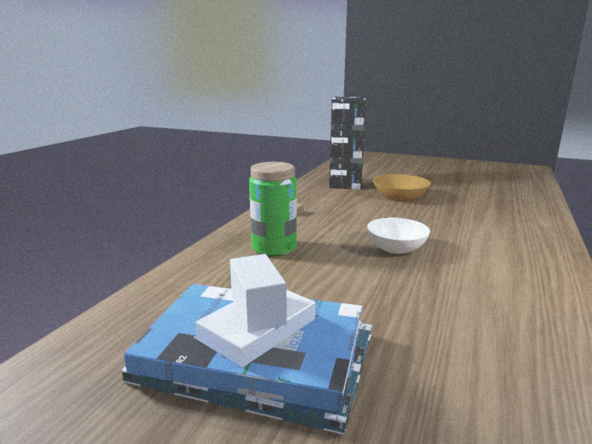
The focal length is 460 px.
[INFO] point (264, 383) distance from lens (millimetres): 400
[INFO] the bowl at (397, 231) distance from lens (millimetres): 780
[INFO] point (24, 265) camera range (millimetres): 2321
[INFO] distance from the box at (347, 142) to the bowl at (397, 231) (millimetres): 330
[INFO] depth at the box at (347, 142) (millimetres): 1037
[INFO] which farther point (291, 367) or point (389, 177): point (389, 177)
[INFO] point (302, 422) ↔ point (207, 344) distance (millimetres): 116
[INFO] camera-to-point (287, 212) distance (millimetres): 696
